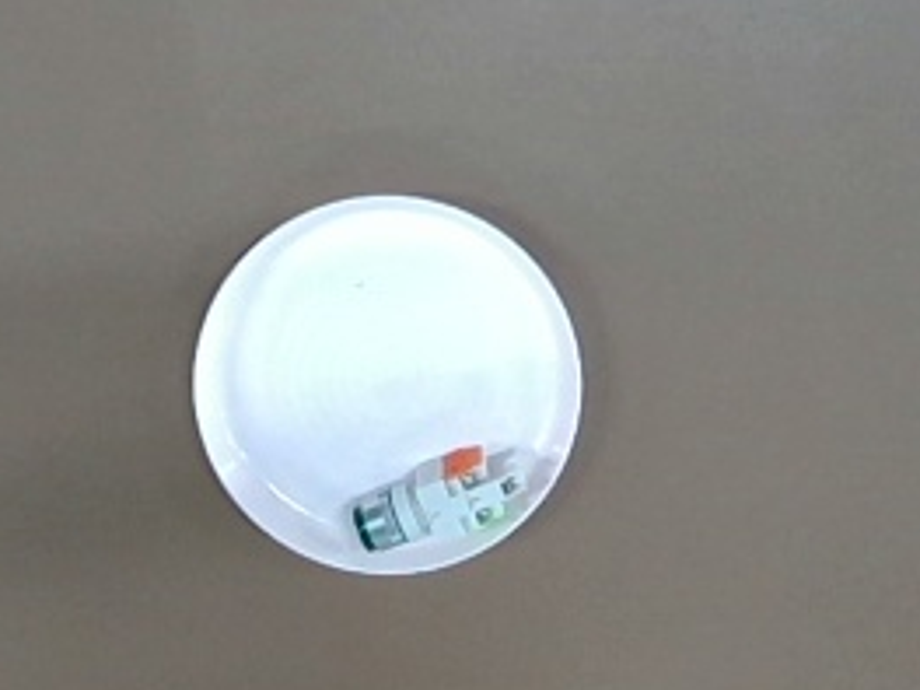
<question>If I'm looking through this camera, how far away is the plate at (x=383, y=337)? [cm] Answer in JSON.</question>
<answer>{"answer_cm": 65.7}</answer>
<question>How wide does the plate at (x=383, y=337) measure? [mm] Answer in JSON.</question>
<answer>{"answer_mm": 184}</answer>
